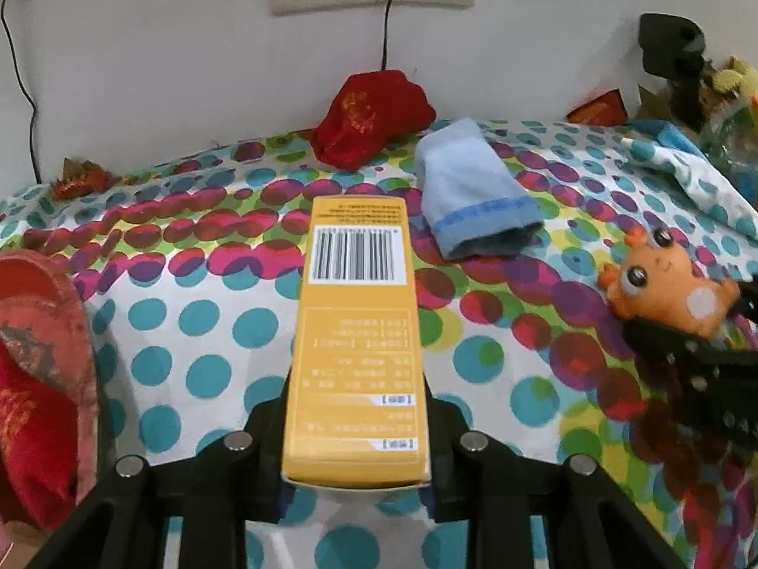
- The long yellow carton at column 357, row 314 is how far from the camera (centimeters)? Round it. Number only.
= 9
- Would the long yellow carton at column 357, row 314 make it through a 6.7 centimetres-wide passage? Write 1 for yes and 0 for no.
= 1
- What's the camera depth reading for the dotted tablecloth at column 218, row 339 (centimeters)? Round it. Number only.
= 18
